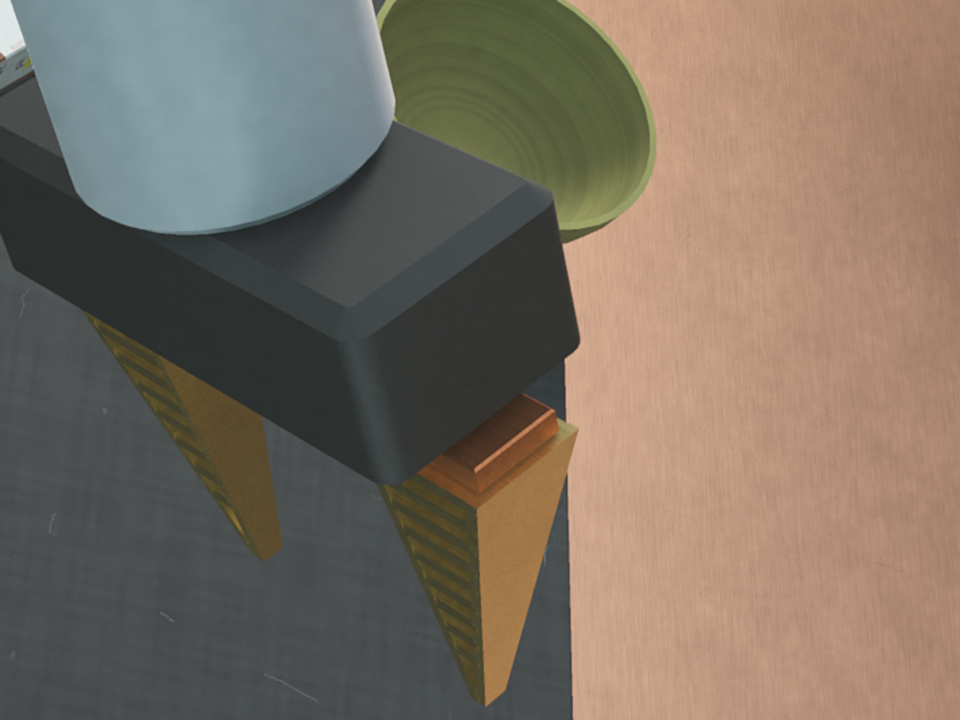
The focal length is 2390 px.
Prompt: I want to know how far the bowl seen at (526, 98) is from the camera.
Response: Estimated at 995 millimeters.

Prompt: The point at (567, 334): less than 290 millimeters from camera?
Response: No.

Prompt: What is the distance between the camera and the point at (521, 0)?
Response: About 979 millimeters.

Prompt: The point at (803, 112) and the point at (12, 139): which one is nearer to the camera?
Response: I'd say the point at (12, 139).

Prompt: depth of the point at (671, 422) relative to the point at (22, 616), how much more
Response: Depth difference is 1010 millimeters.

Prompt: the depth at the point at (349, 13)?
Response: Maybe 429 millimeters.

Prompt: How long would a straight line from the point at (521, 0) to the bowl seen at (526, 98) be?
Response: Looks like 42 millimeters.

